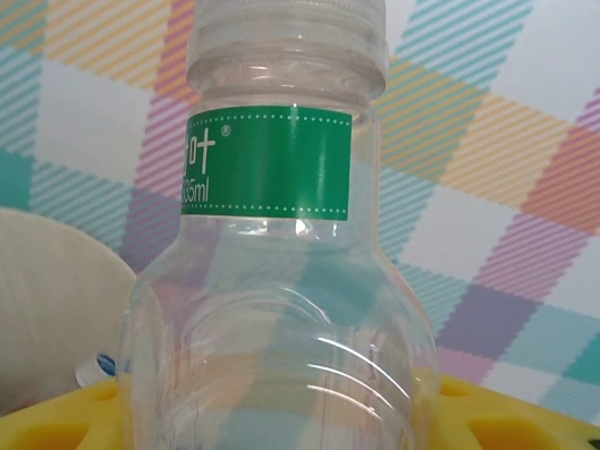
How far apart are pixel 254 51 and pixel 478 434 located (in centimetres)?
7.5

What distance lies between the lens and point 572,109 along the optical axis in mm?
395

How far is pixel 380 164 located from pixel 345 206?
329 millimetres

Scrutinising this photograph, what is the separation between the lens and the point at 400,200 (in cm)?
42.1

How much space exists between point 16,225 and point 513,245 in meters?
0.47

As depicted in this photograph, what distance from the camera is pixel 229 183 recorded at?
8.0cm

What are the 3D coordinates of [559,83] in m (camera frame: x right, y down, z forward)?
(0.216, -0.118, 0.384)

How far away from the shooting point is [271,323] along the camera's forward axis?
7.2 centimetres

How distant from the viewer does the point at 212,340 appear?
0.07 m

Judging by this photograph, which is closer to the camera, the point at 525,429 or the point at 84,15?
the point at 525,429

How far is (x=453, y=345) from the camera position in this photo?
512 millimetres

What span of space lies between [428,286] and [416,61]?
22.5 cm

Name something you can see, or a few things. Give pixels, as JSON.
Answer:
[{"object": "small clear green-banded bottle", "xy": [277, 340]}]

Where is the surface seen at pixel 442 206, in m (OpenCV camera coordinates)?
(0.134, -0.017, 0.428)

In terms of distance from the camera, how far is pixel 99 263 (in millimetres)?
367

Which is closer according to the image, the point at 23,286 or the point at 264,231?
the point at 264,231

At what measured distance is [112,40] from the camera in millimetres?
334

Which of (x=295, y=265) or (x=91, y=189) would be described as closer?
(x=295, y=265)
